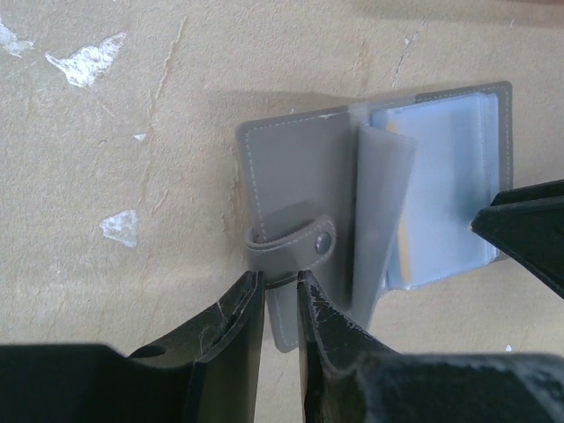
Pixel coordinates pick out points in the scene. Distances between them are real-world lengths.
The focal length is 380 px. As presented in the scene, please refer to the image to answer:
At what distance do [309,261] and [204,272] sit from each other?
0.201 ft

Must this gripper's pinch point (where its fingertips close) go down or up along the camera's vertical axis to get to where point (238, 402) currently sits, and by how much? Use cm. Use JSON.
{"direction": "down", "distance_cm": 1.7}

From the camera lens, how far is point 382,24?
0.180 m

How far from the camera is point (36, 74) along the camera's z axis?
154 millimetres

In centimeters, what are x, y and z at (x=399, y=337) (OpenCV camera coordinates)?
(7.1, 7.6, 22.3)

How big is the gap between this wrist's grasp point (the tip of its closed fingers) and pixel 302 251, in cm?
1.4

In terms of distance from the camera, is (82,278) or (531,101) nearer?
(82,278)

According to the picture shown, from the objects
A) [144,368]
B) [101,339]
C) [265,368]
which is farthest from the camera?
[265,368]

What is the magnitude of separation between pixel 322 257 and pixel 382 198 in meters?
0.034

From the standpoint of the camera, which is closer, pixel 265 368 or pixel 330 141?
pixel 330 141

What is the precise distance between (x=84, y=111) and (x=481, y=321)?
25.0 cm

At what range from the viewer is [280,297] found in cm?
16.0

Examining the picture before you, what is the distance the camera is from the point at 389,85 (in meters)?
0.187

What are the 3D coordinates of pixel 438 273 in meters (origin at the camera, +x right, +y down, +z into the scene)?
(0.085, 0.034, 0.202)

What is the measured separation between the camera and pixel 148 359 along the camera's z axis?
67 millimetres

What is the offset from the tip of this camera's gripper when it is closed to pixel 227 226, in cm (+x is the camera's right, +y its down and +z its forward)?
(-2.5, -1.9, 3.6)

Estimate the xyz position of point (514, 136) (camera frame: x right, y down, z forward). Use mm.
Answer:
(134, -43, 211)

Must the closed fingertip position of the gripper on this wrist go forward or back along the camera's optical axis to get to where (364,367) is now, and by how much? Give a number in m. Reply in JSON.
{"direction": "back", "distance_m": 0.116}

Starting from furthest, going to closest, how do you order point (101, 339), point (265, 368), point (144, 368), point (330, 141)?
point (265, 368) → point (101, 339) → point (330, 141) → point (144, 368)

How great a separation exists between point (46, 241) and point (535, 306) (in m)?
0.288

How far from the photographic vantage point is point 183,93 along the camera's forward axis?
0.167 m

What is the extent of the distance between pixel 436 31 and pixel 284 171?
0.369 ft

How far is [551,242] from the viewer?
0.516ft

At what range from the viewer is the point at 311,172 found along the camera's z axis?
6.20 inches

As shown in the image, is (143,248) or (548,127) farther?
(548,127)

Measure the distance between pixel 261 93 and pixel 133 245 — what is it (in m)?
0.091

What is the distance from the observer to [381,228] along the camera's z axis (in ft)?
0.516
